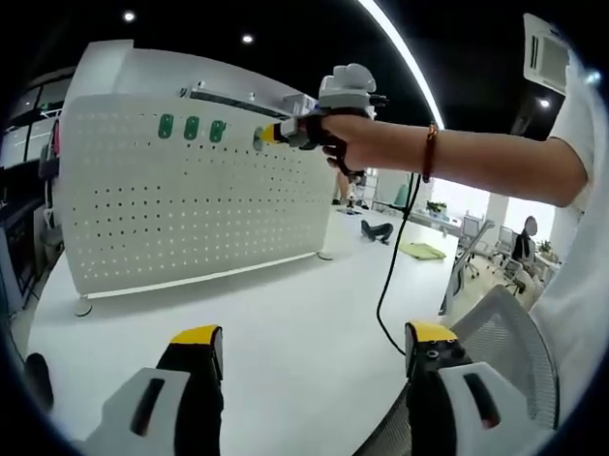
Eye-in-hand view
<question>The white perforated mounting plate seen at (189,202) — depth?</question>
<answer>About 346 millimetres</answer>
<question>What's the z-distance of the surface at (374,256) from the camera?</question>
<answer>About 742 millimetres</answer>
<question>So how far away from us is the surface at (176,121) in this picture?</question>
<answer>About 274 millimetres</answer>
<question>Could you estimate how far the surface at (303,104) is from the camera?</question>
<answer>About 2670 millimetres</answer>
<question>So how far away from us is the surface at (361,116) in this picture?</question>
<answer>About 230 millimetres</answer>
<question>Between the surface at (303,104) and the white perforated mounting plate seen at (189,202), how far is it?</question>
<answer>About 2951 millimetres</answer>
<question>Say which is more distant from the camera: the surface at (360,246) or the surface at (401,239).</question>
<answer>The surface at (401,239)</answer>
